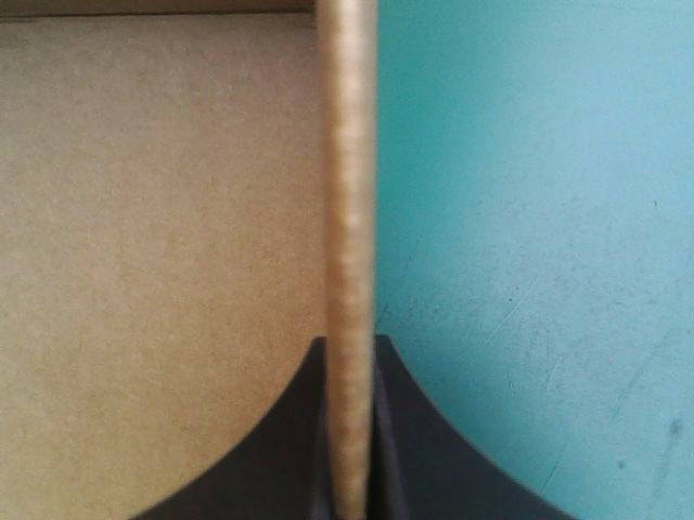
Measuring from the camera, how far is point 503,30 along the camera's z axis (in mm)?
458

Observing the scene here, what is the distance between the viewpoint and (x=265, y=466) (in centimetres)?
7.1

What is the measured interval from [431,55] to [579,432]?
320mm

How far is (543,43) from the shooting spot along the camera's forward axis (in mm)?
442

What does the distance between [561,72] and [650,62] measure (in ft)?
0.204

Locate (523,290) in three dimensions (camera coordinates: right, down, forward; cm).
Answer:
(12.4, 3.9, 37.6)

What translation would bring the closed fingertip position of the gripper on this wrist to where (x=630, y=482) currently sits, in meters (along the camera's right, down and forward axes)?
(0.166, 0.113, 0.195)

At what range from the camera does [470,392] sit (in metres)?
0.363

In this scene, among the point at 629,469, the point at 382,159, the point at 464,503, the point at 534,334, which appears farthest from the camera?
the point at 382,159

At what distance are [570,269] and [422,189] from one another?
0.412 feet

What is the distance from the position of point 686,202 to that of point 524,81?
151mm

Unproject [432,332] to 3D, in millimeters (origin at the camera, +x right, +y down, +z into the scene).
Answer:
(62, 70, 385)

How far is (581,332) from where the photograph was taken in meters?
0.355

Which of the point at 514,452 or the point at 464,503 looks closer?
the point at 464,503

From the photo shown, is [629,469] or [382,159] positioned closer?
[629,469]

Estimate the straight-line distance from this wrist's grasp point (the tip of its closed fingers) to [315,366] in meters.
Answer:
0.023

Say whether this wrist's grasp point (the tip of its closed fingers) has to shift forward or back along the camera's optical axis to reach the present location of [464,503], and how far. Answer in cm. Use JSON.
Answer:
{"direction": "back", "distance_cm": 6.0}

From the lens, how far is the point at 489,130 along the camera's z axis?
0.429m

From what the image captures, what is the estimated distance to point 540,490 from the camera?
0.330 m

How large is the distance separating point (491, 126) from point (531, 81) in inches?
1.92

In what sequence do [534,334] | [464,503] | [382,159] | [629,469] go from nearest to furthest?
[464,503] → [629,469] → [534,334] → [382,159]

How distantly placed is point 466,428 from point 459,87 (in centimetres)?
27.1

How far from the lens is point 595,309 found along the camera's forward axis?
35.7 cm

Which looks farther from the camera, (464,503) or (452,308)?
(452,308)

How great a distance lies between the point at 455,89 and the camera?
45.2 cm

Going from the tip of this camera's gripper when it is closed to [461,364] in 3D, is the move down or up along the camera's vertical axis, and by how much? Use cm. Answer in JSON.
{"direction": "down", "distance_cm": 5.7}

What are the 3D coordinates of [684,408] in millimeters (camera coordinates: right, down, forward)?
(202, 104, 322)
